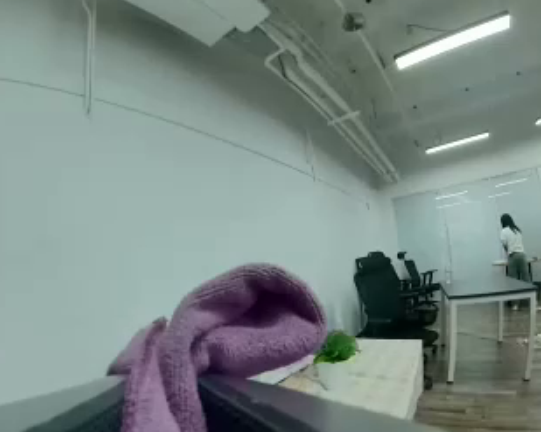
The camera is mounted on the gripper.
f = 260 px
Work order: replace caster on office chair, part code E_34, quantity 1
**Which is further off, the surface at (345,186) or the surface at (140,6)?**
the surface at (345,186)

**How far would I have to move to get from the surface at (291,151) to the surface at (261,14) in a straight line (centimetres)?**
~142 centimetres

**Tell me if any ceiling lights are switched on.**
Yes, they are on.

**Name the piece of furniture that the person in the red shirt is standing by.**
The person's shirt is white, not red; they're by a table.

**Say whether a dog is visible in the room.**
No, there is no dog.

**camera to the surface at (261,14) distance pls
I need it in centimetres.**
~174 centimetres

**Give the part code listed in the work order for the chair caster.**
E_34

**From this vantage point, how far off is the cloth seen at (188,418) (centimetres)?**
~7 centimetres

